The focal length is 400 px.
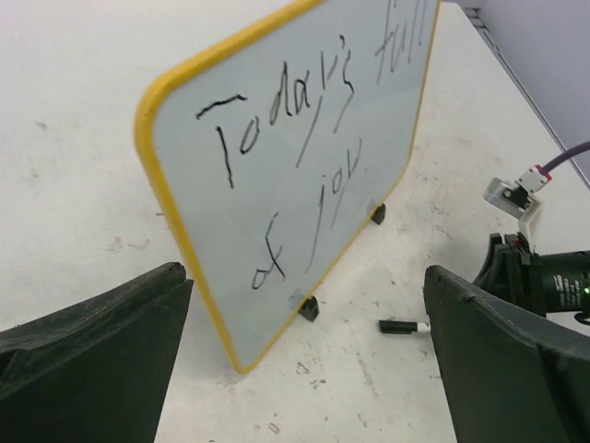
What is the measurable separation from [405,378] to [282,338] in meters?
0.14

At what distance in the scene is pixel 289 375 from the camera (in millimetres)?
390

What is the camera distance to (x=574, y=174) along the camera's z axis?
0.69 metres

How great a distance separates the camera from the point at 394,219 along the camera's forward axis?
1.695 feet

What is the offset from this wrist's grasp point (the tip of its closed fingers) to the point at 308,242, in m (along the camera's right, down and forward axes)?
(0.009, 0.000, 0.203)

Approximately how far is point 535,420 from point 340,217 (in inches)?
13.01

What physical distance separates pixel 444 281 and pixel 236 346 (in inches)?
8.97

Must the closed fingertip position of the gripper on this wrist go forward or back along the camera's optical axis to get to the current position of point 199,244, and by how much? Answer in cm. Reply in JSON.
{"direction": "forward", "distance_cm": 7.5}

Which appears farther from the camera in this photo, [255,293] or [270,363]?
[270,363]

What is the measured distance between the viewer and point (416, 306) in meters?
0.47

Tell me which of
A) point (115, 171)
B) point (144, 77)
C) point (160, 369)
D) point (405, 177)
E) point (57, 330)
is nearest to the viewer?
point (57, 330)

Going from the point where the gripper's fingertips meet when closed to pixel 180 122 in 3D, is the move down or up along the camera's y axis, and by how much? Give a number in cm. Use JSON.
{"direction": "up", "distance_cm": 6.2}

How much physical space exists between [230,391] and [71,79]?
38.5 cm

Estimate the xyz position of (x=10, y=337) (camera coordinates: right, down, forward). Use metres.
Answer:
(-0.056, 0.023, 0.081)

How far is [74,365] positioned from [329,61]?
9.06 inches

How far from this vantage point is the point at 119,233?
40.4 centimetres

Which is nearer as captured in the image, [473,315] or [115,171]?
[473,315]

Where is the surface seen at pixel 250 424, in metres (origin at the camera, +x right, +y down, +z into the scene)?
(-0.040, 0.184, 0.361)

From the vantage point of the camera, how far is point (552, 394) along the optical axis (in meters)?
0.06

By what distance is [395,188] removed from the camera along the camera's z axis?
1.777ft

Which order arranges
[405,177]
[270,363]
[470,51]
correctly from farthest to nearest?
[470,51], [405,177], [270,363]

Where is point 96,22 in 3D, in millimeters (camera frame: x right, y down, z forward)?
(-249, -250, 516)

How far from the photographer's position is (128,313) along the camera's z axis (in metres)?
0.10

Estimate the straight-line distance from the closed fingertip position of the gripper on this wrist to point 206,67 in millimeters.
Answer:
99

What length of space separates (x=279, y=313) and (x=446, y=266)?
257mm

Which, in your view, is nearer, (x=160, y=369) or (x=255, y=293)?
(x=160, y=369)

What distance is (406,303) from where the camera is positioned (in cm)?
46.5
